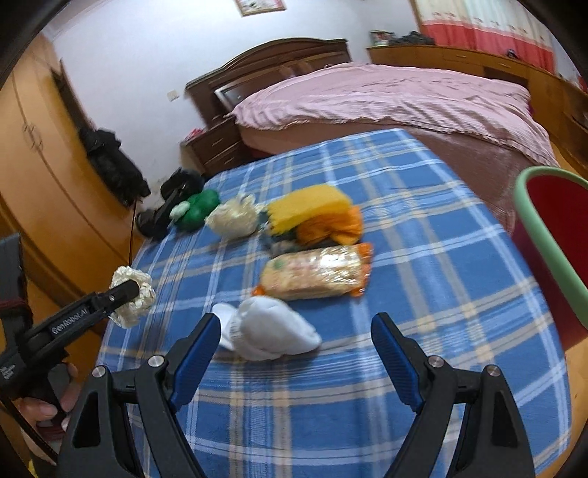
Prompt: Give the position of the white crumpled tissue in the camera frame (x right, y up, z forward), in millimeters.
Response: (-15, -48, 133)

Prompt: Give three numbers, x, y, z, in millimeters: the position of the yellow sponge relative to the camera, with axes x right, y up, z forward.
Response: (13, 44, 207)

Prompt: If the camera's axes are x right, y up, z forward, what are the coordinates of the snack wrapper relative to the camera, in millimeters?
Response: (18, -15, 183)

